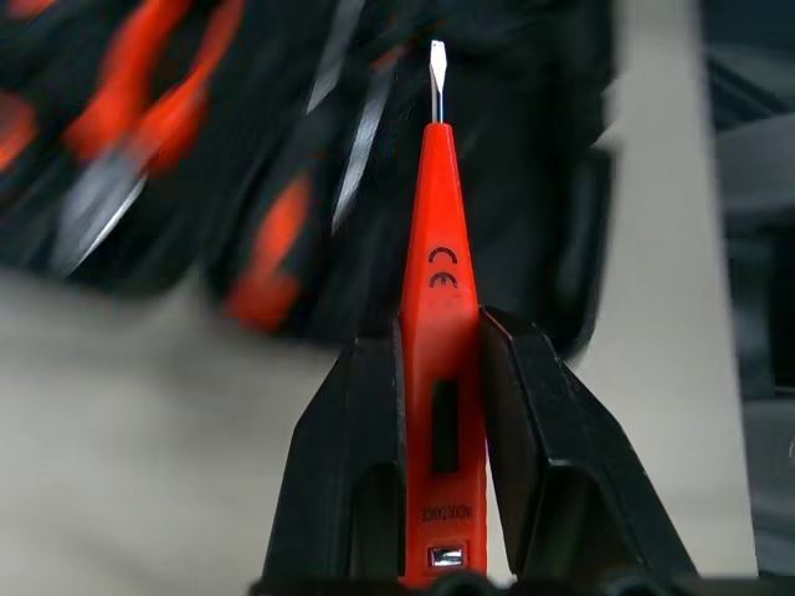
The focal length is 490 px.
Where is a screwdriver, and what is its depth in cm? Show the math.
Pixel: (445, 431)
Edges: (400, 314), (478, 313)
Apparent span = √((478 - 400)² + (314 - 313)²) = 78 px
True span ≈ 1.5 cm
Distance = focal length × true span / apparent span = 490 × 1.5 / 78 = 9.4 cm
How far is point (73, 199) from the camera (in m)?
0.177
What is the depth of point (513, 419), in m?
0.068
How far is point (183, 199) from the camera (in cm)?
17.8
